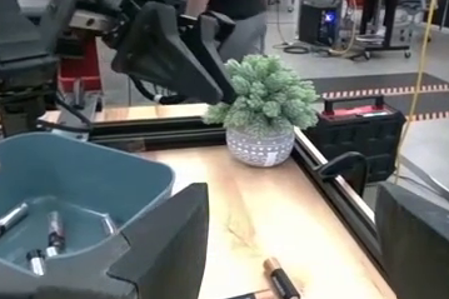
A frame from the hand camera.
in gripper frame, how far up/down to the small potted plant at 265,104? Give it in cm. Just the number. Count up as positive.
-8.5

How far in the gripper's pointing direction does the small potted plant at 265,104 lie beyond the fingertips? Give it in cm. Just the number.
37.4

